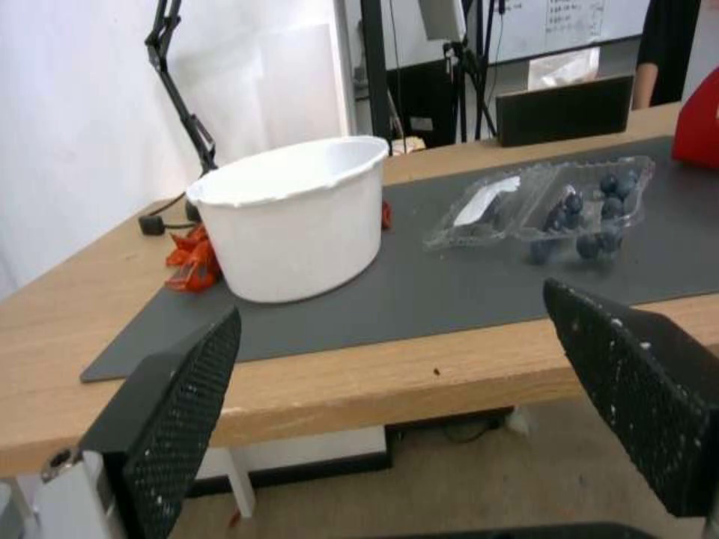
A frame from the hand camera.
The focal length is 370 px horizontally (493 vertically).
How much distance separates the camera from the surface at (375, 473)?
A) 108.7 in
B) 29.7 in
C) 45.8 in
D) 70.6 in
C)
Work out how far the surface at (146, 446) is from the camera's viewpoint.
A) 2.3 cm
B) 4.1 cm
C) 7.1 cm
C)
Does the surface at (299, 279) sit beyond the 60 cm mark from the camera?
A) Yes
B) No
B)
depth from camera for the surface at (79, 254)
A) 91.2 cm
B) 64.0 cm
B)
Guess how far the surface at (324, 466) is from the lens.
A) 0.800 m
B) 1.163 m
B)
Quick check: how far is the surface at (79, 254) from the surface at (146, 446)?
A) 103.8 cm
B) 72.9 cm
B)
